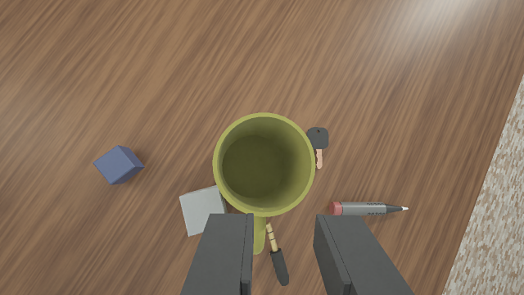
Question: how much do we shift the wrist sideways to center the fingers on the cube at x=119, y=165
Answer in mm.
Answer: left by 138 millimetres

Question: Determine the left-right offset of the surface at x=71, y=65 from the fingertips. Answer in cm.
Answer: left by 21 centimetres

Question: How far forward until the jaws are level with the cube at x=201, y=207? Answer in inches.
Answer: 4 inches

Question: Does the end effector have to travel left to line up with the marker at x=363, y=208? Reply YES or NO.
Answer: NO

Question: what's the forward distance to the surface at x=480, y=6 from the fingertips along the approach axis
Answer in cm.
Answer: 29 centimetres

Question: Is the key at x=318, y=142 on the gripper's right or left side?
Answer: right

